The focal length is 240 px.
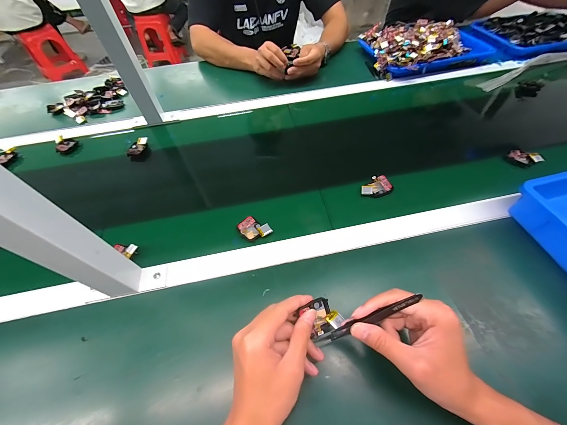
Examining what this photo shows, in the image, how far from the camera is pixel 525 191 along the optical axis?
1.211 feet

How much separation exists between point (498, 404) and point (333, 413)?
0.161 m

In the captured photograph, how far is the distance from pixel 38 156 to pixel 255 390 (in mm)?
701

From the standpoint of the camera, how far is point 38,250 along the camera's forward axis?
0.238 m

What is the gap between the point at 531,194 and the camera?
362 millimetres

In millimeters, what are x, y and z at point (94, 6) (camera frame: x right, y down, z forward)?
(-334, -363, 424)

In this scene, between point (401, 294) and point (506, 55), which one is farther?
point (506, 55)

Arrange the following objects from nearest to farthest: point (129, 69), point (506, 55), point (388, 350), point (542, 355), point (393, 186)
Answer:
point (388, 350) < point (542, 355) < point (393, 186) < point (129, 69) < point (506, 55)

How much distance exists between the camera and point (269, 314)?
264mm

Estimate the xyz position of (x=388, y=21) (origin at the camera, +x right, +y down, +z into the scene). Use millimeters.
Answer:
(461, -838, 1055)

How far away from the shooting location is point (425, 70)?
675 millimetres

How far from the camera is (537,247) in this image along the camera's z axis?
37.9cm

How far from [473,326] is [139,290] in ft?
1.555

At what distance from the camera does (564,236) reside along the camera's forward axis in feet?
1.086

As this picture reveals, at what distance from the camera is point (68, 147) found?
567 millimetres

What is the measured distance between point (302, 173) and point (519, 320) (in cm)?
115.2

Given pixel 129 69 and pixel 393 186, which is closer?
pixel 393 186

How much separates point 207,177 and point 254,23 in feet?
1.908

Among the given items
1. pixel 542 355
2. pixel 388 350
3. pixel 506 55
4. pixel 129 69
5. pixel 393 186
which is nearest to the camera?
pixel 388 350

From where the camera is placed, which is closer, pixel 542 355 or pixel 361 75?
pixel 542 355

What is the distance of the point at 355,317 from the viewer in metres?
0.259

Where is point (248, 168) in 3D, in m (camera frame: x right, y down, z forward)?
(-0.145, -0.179, 0.986)

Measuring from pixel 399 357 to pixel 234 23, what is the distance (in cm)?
105.9
